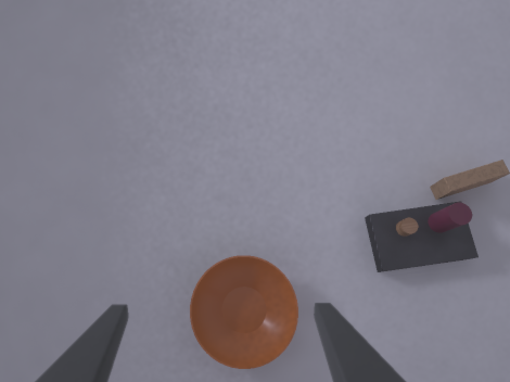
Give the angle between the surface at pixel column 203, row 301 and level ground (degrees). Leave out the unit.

44

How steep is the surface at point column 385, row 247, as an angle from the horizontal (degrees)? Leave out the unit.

0

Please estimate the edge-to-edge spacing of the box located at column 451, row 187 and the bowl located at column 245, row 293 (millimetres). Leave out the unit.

158

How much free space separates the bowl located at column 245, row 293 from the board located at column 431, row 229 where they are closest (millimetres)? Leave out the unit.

79

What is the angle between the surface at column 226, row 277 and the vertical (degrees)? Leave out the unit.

49

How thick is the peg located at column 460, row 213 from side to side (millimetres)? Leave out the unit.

18

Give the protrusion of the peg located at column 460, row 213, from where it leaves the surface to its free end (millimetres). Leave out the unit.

39

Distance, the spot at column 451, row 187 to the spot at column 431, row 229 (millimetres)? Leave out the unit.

40

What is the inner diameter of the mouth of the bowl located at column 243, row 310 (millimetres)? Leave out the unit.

86

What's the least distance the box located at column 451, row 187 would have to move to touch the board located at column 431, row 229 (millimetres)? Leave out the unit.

7

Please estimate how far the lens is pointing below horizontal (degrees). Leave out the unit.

75

